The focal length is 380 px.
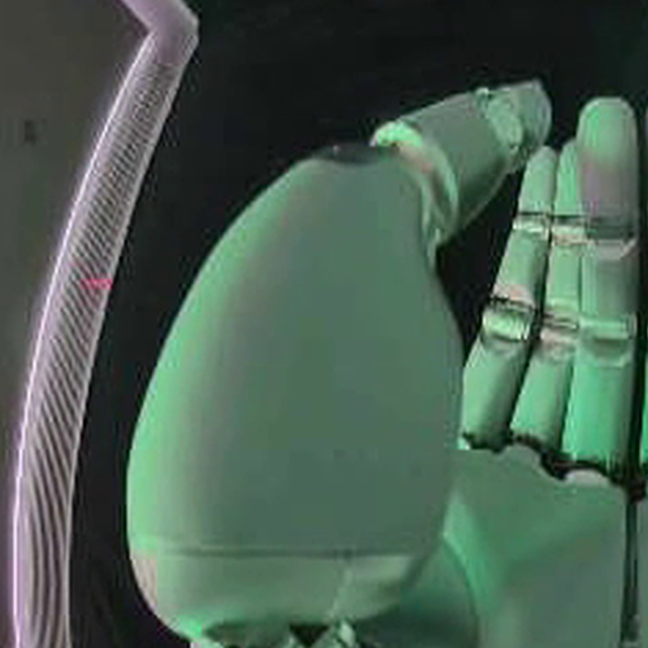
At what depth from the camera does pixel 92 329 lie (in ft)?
4.456

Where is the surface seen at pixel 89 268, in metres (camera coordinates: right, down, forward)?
(-0.903, -0.124, 1.329)

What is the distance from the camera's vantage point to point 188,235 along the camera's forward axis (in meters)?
1.097

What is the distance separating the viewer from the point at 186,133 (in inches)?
48.93

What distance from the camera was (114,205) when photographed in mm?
1351

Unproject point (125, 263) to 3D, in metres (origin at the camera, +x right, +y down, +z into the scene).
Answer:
(-0.764, -0.151, 1.365)

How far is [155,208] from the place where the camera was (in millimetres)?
1278

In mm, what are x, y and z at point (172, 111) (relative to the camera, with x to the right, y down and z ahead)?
(-638, -636, 1373)

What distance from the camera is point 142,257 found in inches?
50.40

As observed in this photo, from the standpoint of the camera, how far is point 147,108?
53.80 inches

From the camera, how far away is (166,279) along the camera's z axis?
1.140m

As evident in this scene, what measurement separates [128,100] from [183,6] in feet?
1.363

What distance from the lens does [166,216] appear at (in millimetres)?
1210
